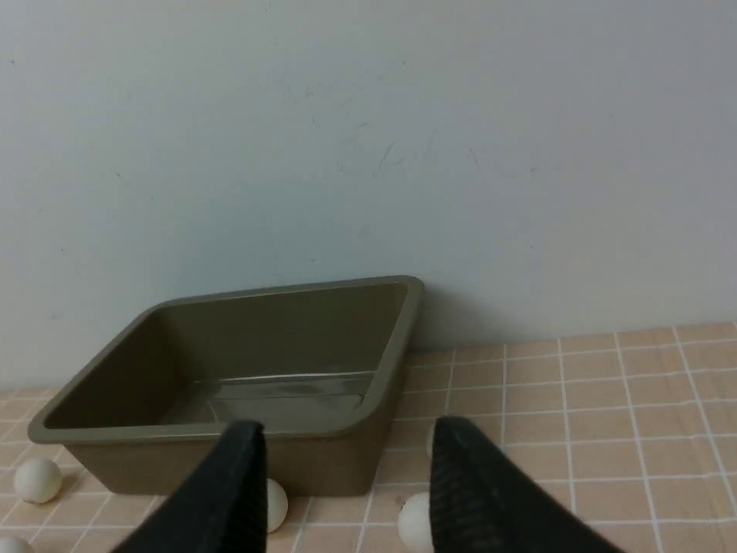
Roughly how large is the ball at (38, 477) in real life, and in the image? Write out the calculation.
Actual size ~ 3.8 cm
Opposite edges: (38, 458), (38, 503)
Apparent size = 503 - 458 = 45 px
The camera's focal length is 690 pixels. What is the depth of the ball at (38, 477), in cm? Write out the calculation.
Depth = focal length * actual size / apparent size = 690 * 3.8 / 45 = 58.3 cm
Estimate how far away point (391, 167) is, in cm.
61.6
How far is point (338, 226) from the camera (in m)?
0.657
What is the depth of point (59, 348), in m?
0.819
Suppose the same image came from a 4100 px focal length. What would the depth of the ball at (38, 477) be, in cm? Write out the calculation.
Depth = focal length * actual size / apparent size = 4100 * 3.8 / 45 = 346.2 cm
